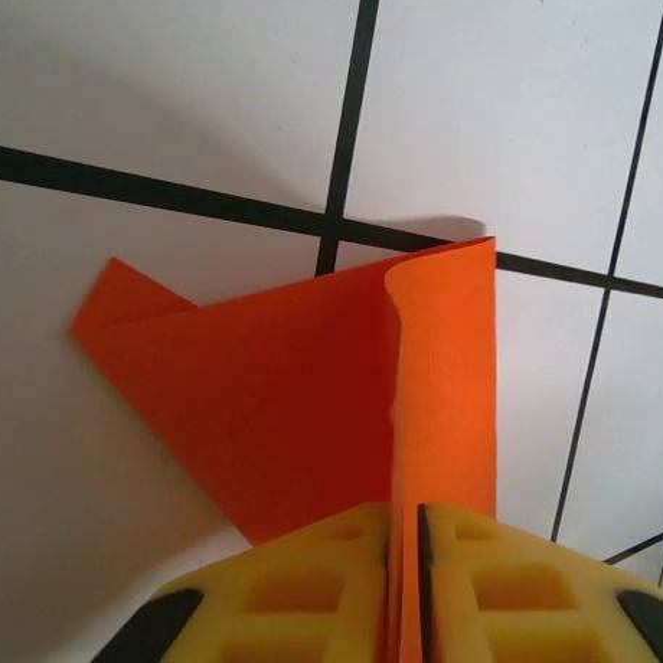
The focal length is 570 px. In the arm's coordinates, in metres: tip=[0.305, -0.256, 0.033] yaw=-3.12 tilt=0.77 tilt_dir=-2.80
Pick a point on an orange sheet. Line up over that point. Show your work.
Orange sheet: pixel (271, 389)
Spot straight below the gripper: (330, 477)
Error right in the image ≈ -0.012 m
Error up in the image ≈ 0.021 m
Image right, in the arm's axes = (cos(yaw), sin(yaw)) = (cos(-3.12), sin(-3.12)) = (-1.000, -0.022)
Image up, in the arm's axes = (-sin(yaw), cos(yaw)) = (0.022, -1.000)
Move = error right × image right + error up × image up = -0.012 × (-1.000, -0.022) + 0.021 × (0.022, -1.000) = (0.012, -0.021) m
Target = tip + move = (0.305, -0.256) + (0.012, -0.021) = (0.317, -0.277) m
Distance to move = √(0.012² + (-0.021)²) = 0.024 m
Lined up before moving (within 0.02 m)? 0.024 ≥ 0.02, so no
